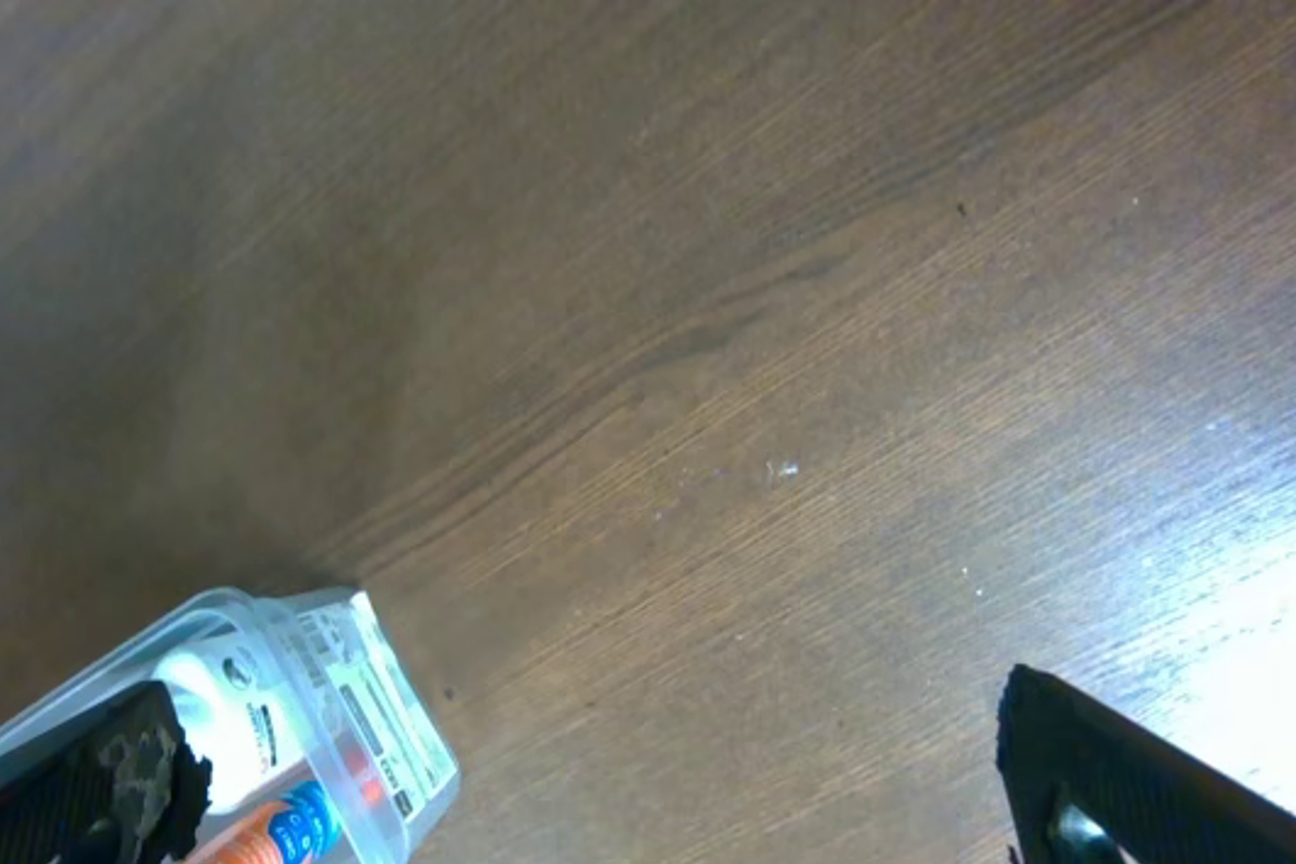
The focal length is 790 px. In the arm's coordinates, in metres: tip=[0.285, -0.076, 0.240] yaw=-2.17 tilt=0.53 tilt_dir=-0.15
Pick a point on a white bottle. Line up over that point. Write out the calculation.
White bottle: pixel (233, 716)
Spot straight below the gripper: (710, 545)
Offset right in the picture ≈ -0.164 m
Offset up in the picture ≈ -0.059 m
Picture right, in the arm's axes = (cos(yaw), sin(yaw)) = (cos(-2.17), sin(-2.17)) = (-0.564, -0.826)
Picture up, in the arm's axes = (-sin(yaw), cos(yaw)) = (0.826, -0.564)
Move = offset right · picture right + offset up · picture up = -0.164 · (-0.564, -0.826) + (-0.059) · (0.826, -0.564) = (0.044, 0.169) m
New position = tip + move = (0.285, -0.076) + (0.044, 0.169) = (0.329, 0.093) m
Length of the move = √(0.044² + 0.169²) = 0.175 m
Lined up already (within 0.02 m)? 0.175 ≥ 0.02, so no
